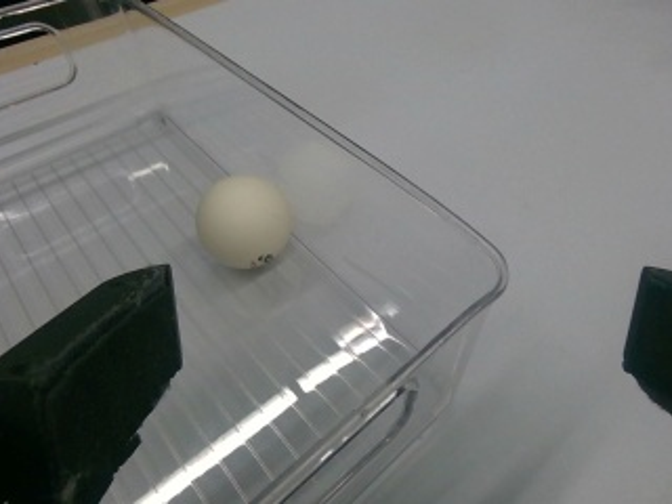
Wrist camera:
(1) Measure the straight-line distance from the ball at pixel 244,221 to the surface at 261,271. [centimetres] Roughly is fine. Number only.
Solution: 3
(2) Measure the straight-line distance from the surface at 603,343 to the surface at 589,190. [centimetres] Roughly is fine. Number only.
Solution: 10
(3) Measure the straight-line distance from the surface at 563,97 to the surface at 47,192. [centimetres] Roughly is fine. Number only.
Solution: 32
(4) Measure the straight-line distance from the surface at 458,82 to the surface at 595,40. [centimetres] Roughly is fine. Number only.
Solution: 13
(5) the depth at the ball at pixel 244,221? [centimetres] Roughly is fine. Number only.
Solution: 20
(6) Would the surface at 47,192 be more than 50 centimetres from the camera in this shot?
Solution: No
